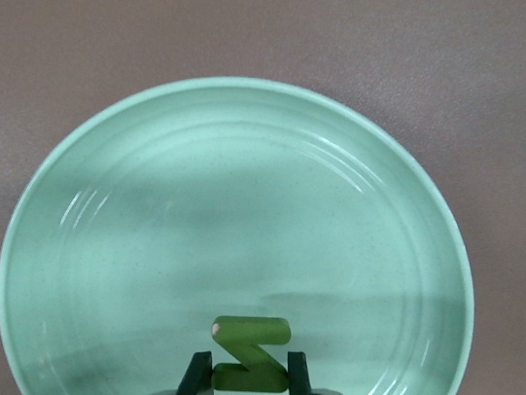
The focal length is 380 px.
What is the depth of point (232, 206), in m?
0.166
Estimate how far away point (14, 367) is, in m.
0.162
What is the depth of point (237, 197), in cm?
16.5
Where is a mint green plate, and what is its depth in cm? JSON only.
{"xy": [209, 198], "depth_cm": 16.6}
